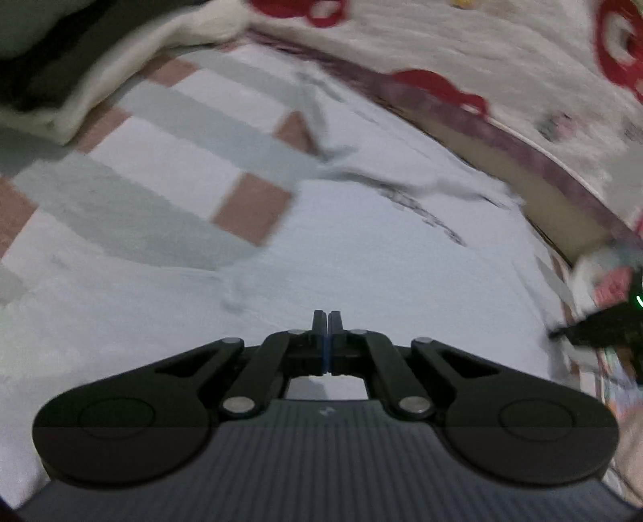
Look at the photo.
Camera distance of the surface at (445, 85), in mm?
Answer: 427 millimeters
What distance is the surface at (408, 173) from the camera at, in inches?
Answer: 14.9 inches
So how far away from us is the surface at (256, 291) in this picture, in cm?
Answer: 20.7 centimeters
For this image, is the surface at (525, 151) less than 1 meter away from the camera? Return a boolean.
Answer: true
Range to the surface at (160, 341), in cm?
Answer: 15.8 centimeters
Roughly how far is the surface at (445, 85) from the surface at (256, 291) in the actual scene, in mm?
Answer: 452 millimeters
